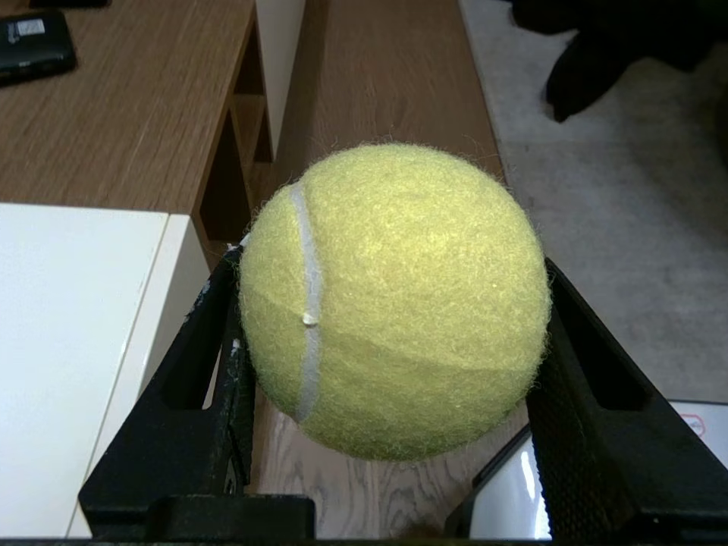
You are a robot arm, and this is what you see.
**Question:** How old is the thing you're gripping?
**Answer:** Can't tell from the photo.

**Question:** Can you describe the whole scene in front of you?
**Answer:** My black gripper is holding a fuzzy yellow tennis ball with a pale seam, up close to the camera. On the left are a white surface and a brown wood-grain piece of furniture with a small black object on top. On the right is a grey floor area with something dark at the top, and a shiny white object is partly visible below.

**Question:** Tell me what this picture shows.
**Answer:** A yellow tennis ball is held between two black gripper fingers, with wooden and white furniture and a floor behind it.

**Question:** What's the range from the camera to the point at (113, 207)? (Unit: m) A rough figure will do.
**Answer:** roughly 0.43 m

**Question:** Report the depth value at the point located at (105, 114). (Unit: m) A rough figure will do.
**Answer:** roughly 0.49 m

